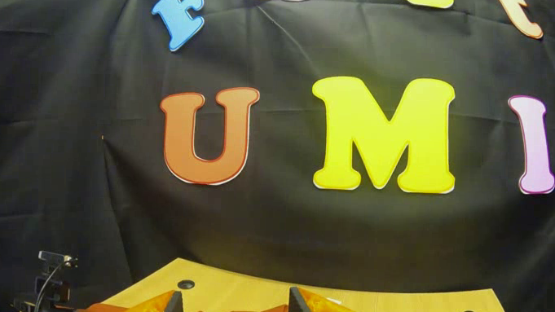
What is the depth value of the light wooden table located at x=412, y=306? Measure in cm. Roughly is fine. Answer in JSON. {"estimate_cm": 53}
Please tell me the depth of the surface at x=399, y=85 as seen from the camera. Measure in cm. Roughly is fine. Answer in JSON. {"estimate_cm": 60}
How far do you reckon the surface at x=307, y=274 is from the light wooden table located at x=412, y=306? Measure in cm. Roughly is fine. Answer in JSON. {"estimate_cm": 33}
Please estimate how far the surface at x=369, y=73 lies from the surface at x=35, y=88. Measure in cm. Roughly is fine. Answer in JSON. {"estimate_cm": 109}
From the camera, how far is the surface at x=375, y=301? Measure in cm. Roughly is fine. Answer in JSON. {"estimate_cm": 57}
